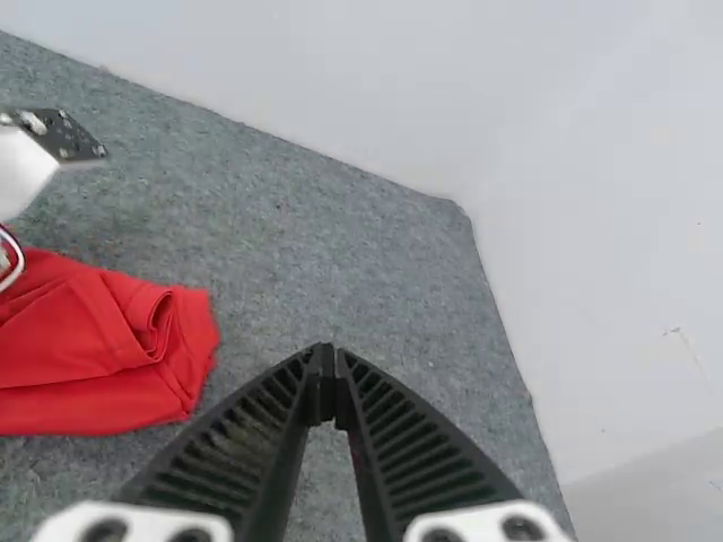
From where this photo was taken, how far away is the white wall @ (452, 92)? Reply in plain English. Answer: 629 mm from the camera.
Does point (86, 173) appear closer to the camera than point (607, 361) in this picture? (yes/no) Answer: Yes
I want to know how far point (463, 516) is from the camera. Reply in plain English. Answer: Estimated at 74 mm.
Can you estimate how far point (287, 271) is from the white wall @ (452, 92)? Reply in plain English. Answer: Just about 311 mm.
In this picture, how far from the camera is point (287, 271)? Reply in plain English. Answer: Looks like 508 mm.
